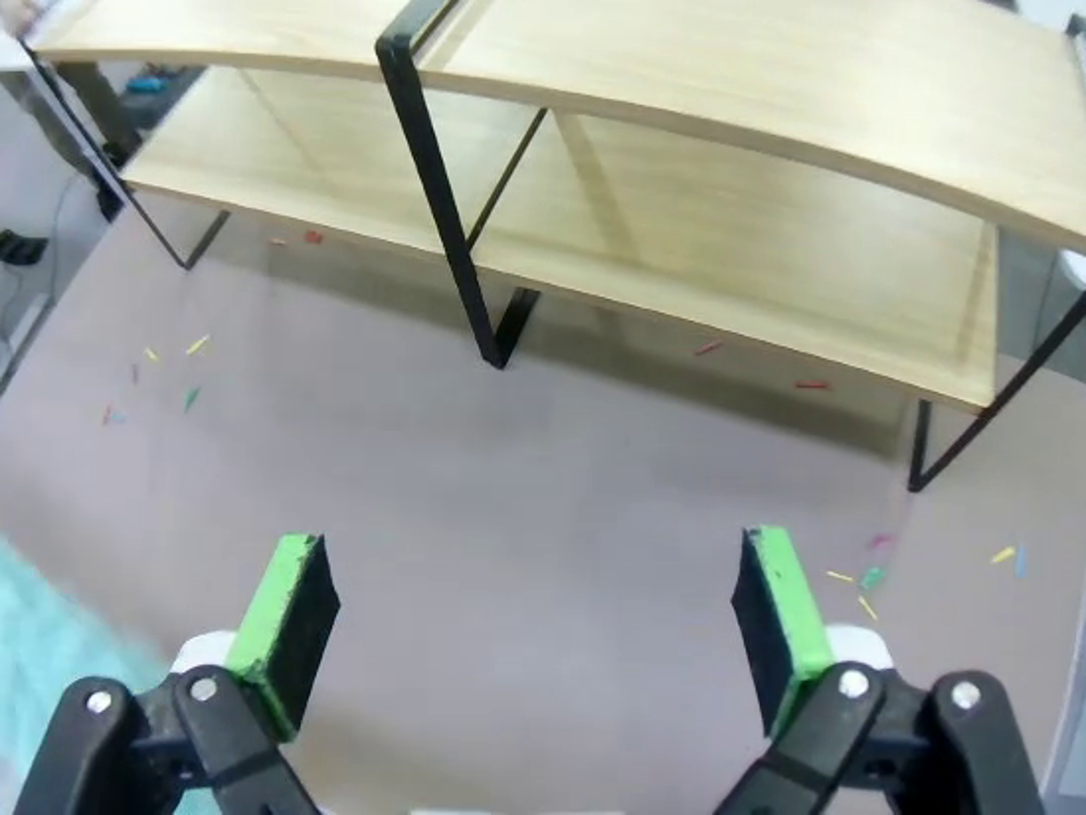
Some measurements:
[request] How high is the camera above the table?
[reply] ~22.9 inches
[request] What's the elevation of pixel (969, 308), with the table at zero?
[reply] ~6.2 inches
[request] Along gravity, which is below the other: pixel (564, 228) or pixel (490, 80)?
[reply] pixel (564, 228)
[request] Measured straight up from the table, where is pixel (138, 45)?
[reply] ~13.4 inches
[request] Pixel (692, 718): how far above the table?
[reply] ~0.0 inches
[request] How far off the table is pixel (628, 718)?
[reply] ~0.0 inches
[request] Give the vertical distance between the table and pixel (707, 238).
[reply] ~6.3 inches
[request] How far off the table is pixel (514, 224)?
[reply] ~6.3 inches
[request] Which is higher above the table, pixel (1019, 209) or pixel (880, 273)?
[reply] pixel (1019, 209)
